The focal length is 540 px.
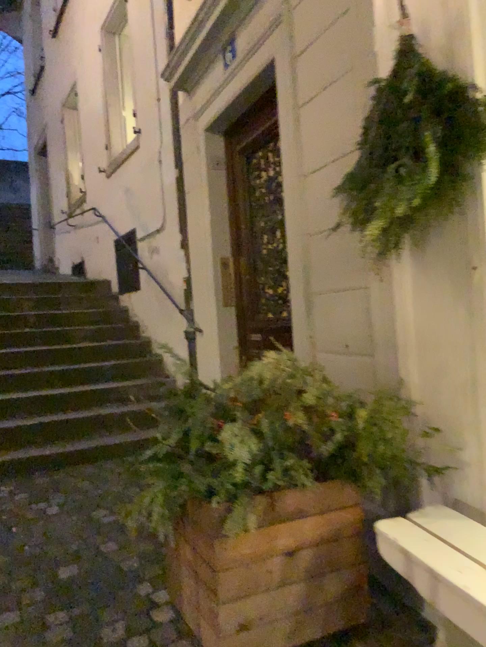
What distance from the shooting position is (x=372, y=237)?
1.63 meters

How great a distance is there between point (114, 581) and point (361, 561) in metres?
1.01

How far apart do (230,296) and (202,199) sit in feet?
2.35

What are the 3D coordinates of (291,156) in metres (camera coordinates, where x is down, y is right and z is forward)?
(-0.73, 0.23, 2.48)

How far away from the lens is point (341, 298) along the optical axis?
7.27 feet

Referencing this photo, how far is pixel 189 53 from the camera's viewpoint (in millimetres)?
3338

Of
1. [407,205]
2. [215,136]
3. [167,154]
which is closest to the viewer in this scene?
[407,205]

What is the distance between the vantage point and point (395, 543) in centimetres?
151

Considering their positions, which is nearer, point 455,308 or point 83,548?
point 455,308

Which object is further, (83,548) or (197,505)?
(83,548)

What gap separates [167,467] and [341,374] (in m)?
0.90

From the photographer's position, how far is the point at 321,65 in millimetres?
2221

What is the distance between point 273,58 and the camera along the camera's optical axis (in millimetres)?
2584

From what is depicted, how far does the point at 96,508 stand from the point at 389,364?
1809 mm

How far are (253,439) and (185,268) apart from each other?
2.59 metres

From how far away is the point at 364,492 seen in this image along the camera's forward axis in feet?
6.12

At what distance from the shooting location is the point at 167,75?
11.9 ft

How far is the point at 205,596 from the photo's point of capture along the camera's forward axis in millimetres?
1579

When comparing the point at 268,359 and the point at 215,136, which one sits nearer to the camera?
the point at 268,359

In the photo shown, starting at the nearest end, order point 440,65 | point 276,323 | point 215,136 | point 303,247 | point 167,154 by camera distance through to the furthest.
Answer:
point 440,65
point 303,247
point 276,323
point 215,136
point 167,154

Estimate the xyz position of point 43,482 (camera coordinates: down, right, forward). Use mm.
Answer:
(1020, -1218, 3311)

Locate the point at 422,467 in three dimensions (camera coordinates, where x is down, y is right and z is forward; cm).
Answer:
(49, 59, 176)

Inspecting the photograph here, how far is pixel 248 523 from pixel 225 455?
0.72 ft
